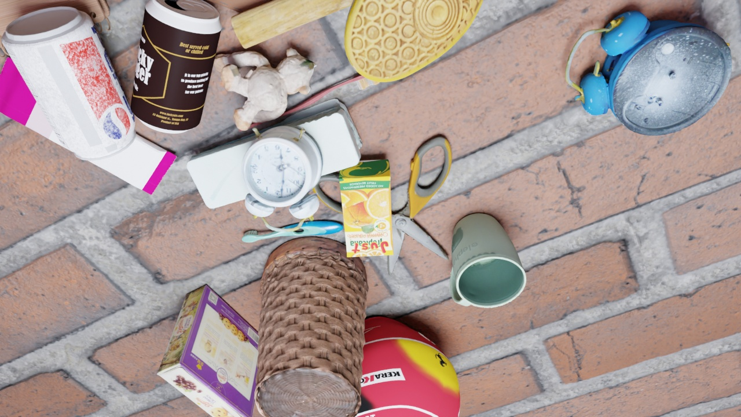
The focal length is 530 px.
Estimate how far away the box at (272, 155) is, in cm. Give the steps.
Edges: (201, 197), (357, 132)
Real span parallel to the image plane: about 19.6 cm
Span in the image = sqrt((357 - 201)^2 + (197 - 132)^2) = 169 px
Distance from the camera = focal length * real span / span in the image = 530 * 19.6 / 169 = 61.5 cm
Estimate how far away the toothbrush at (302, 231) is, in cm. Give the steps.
Edges: (243, 235), (343, 225)
Real span parallel to the image plane: about 13.2 cm
Span in the image = sqrt((343 - 243)^2 + (235 - 225)^2) = 100 px
Distance from the camera = focal length * real span / span in the image = 530 * 13.2 / 100 = 70.0 cm
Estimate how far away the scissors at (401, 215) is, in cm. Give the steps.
Edges: (317, 197), (449, 143)
Real span parallel to the image plane: about 18.3 cm
Span in the image = sqrt((449 - 317)^2 + (197 - 143)^2) = 143 px
Distance from the camera = focal length * real span / span in the image = 530 * 18.3 / 143 = 67.8 cm
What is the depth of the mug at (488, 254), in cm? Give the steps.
Edges: (486, 213), (486, 308)
Real span parallel to the image plane: about 12.1 cm
Span in the image = 308 - 213 = 95 px
Distance from the camera = focal length * real span / span in the image = 530 * 12.1 / 95 = 67.5 cm
